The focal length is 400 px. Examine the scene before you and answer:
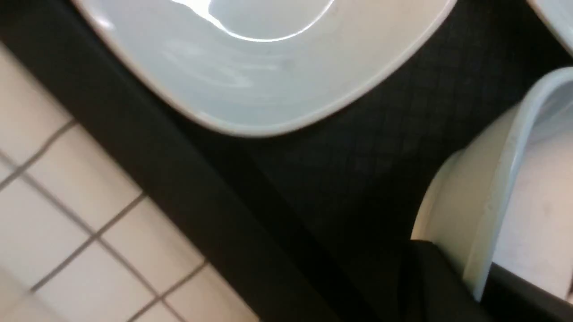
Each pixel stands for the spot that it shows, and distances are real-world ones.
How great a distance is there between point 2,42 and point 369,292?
0.18 m

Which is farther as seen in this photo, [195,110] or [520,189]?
[520,189]

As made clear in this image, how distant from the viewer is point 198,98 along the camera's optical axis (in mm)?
141

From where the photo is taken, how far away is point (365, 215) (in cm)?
18.1

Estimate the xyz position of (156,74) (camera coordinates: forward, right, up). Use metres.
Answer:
(0.134, -0.044, 0.031)

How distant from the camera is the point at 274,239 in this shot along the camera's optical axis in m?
0.16

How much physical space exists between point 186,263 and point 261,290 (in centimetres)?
3.7

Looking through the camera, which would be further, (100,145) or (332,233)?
(332,233)

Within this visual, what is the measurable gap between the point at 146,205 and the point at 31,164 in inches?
1.78

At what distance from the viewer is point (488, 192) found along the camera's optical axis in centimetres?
9.4

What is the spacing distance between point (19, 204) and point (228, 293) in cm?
9.2

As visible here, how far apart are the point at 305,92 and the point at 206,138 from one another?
41 millimetres

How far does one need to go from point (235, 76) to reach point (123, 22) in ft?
0.14

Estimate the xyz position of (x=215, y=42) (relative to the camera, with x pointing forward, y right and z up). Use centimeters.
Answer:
(15.3, -2.7, 4.7)

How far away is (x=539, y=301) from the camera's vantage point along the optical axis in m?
0.09

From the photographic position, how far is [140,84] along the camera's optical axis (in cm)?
14.0

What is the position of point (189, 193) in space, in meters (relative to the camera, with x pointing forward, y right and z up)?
(0.151, -0.037, -0.010)

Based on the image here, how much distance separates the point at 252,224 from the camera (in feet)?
0.52

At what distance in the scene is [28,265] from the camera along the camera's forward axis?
16.6 cm

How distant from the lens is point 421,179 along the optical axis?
18.1 centimetres

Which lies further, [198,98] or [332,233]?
[332,233]
